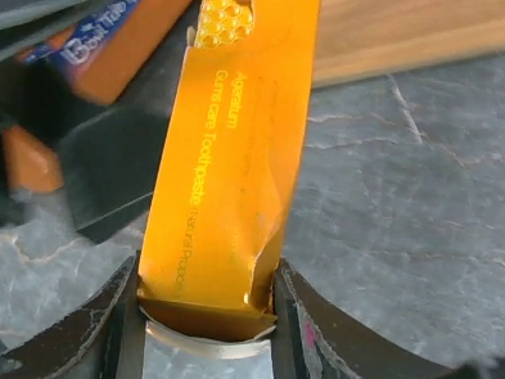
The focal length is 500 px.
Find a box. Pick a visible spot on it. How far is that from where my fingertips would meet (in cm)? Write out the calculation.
Where the fingertips would meet: at (209, 270), depth ≈ 14.9 cm
Box: at (228, 174), depth ≈ 13.8 cm
Ahead = object depth - fingertip depth = 13.8 - 14.9 = -1.1 cm
Right of the fingertips ≈ 0.5 cm
Down from the fingertips ≈ -2.8 cm
Distance = sqrt(ahead^2 + right^2 + down^2) = sqrt((-1.1)^2 + 0.5^2 + (-2.8)^2) = 3.0 cm
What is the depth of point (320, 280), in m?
0.315
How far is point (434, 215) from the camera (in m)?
0.302
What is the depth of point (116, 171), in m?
0.212
